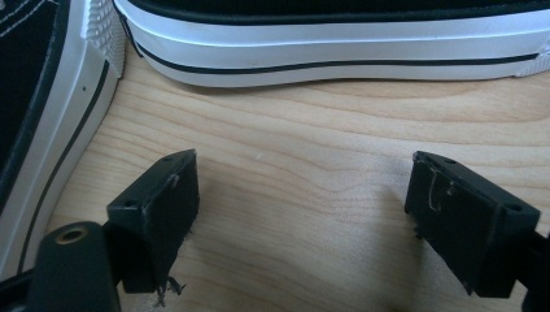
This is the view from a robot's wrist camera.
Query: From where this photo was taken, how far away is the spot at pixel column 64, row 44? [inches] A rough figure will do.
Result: About 4 in from the camera.
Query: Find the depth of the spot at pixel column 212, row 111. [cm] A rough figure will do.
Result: The depth is 12 cm.
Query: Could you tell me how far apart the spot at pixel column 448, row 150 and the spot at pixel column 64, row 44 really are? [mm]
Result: Roughly 150 mm.
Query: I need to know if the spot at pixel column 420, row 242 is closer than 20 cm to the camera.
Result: Yes
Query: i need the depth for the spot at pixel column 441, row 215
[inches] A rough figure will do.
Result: Approximately 3 in.
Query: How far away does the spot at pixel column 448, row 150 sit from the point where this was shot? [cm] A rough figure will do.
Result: Depth: 11 cm.
